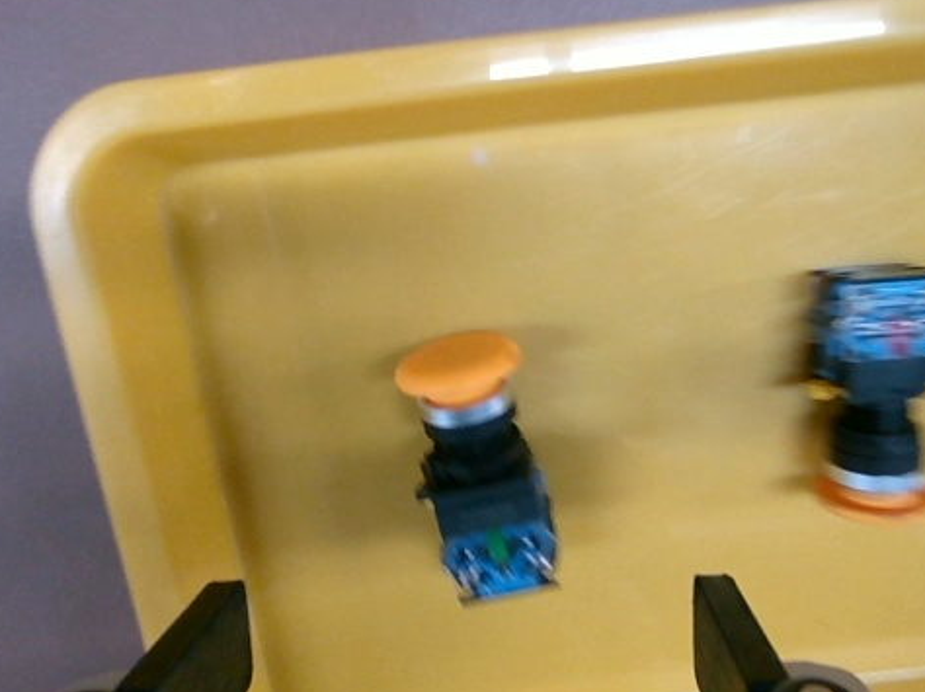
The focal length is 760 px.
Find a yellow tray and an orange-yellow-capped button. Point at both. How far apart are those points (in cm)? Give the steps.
Yellow tray: pixel (619, 195), depth ≈ 23.5 cm
Orange-yellow-capped button: pixel (453, 371), depth ≈ 22.2 cm
Gap across the image ≈ 7.4 cm
Depth gap = 23.5 - 22.2 = 1.3 cm
Distance = √(gap across the image² + depth gap²) = √(7.4² + 1.3²) = 7.5 cm
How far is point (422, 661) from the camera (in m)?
0.274
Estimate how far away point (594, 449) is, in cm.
25.6
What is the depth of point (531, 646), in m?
0.274
